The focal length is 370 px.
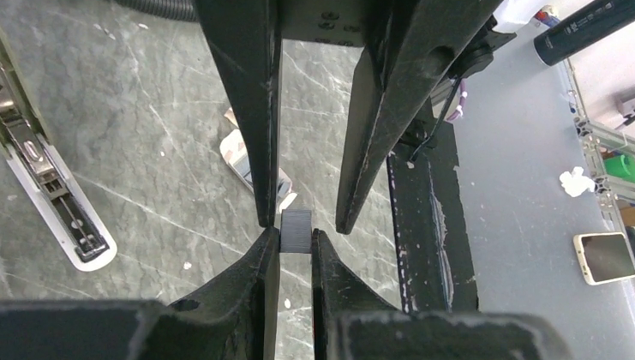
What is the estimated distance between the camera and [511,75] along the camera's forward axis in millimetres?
664

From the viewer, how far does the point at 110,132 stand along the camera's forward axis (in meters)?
0.30

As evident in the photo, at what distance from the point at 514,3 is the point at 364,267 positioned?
29.3 cm

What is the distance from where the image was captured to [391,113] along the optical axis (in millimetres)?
112

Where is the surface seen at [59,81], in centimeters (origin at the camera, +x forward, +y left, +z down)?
(29.6, 20.9, -8.0)

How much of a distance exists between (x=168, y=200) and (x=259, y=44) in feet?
0.81

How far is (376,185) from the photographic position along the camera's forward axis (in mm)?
429

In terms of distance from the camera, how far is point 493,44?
0.39 meters

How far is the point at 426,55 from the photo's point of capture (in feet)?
0.32

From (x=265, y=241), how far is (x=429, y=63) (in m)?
0.07

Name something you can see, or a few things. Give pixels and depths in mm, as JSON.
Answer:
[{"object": "metal channel", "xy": [33, 158], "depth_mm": 238}]

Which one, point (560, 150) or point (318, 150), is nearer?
point (318, 150)

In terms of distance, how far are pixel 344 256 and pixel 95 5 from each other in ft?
1.09

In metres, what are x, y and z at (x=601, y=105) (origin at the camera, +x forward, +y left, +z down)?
(1.734, -1.333, -0.352)

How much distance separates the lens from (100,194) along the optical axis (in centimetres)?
28.6

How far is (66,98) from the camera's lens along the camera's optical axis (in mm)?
294

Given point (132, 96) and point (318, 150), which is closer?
point (132, 96)

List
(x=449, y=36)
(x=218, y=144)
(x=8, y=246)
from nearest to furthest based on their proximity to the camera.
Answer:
(x=449, y=36)
(x=8, y=246)
(x=218, y=144)
